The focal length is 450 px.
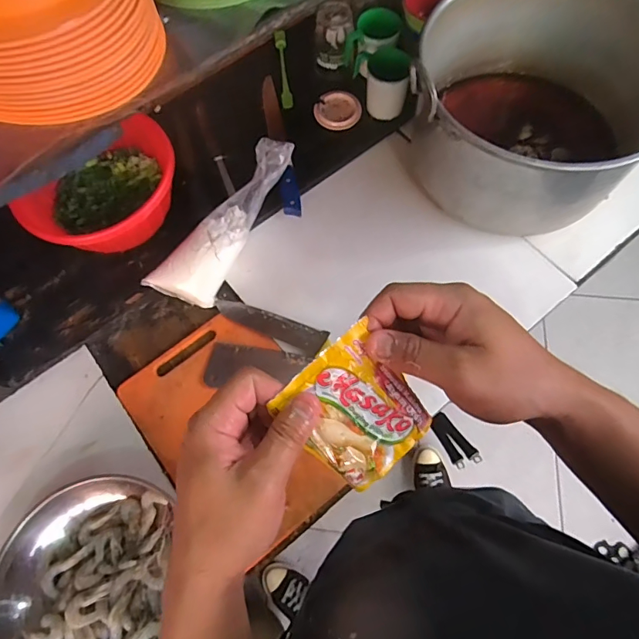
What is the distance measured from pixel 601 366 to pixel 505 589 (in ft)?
5.135

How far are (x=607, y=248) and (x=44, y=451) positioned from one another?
0.886 meters

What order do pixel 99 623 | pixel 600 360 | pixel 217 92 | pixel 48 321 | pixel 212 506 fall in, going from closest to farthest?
1. pixel 212 506
2. pixel 99 623
3. pixel 48 321
4. pixel 217 92
5. pixel 600 360

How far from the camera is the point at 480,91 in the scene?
0.772 m

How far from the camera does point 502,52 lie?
72.8cm

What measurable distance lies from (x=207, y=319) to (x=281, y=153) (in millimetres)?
270

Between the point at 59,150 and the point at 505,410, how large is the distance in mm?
425

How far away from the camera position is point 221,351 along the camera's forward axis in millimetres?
674

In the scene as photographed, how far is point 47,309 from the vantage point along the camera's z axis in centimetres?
69.4

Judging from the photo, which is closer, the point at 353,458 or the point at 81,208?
the point at 353,458

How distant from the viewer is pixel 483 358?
25.8cm

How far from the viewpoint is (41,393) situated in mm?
656

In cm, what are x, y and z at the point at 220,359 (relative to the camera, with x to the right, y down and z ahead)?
(-14.6, 5.9, 66.8)

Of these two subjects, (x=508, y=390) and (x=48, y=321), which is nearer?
(x=508, y=390)

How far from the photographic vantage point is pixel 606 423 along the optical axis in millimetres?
265

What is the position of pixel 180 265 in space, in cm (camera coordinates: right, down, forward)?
(-20.2, -7.8, 66.2)

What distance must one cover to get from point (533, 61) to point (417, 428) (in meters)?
0.707

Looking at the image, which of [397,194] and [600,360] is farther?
[600,360]

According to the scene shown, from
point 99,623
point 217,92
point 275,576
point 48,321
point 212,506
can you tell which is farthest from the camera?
point 275,576

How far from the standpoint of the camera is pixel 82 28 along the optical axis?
41.7 cm

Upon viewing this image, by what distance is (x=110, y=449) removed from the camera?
61.5cm

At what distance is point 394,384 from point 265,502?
0.108m

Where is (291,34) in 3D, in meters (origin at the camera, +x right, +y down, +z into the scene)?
(-0.054, -0.547, 0.868)
